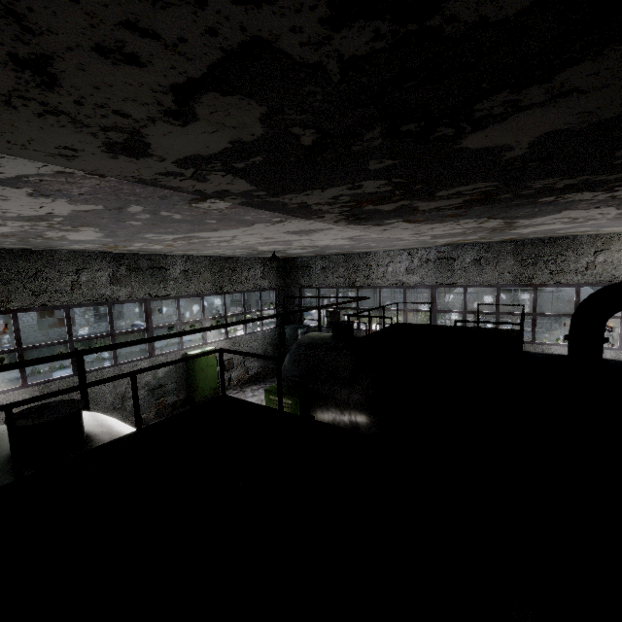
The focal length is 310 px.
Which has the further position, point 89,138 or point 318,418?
point 318,418

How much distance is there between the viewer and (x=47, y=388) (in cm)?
1013

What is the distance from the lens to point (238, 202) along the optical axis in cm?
469

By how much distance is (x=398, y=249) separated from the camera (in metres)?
15.5

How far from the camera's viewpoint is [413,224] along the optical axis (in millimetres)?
7594

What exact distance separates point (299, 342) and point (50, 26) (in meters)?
9.32

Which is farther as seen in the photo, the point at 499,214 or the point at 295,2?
the point at 499,214

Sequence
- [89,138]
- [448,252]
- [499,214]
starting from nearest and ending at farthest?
[89,138] → [499,214] → [448,252]

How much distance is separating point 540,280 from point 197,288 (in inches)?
579

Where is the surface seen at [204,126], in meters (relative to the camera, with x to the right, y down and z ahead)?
(-0.79, -1.37, 2.32)

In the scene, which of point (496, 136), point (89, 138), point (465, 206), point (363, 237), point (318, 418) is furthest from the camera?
point (363, 237)

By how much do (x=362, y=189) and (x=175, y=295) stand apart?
461 inches

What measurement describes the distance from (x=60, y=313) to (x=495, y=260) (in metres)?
49.3

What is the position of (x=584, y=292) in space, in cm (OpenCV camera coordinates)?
(2312, -160, 2628)

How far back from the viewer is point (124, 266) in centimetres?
1195

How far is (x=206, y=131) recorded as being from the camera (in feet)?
7.87

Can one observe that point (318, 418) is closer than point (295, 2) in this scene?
No

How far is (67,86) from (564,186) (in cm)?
568

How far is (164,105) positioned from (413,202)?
4.11 m

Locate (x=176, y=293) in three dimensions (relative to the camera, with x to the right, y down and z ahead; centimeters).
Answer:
(-595, -79, 1374)

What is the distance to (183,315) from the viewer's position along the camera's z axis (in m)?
36.5

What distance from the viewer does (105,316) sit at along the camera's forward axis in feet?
157

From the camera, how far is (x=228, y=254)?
1457 centimetres
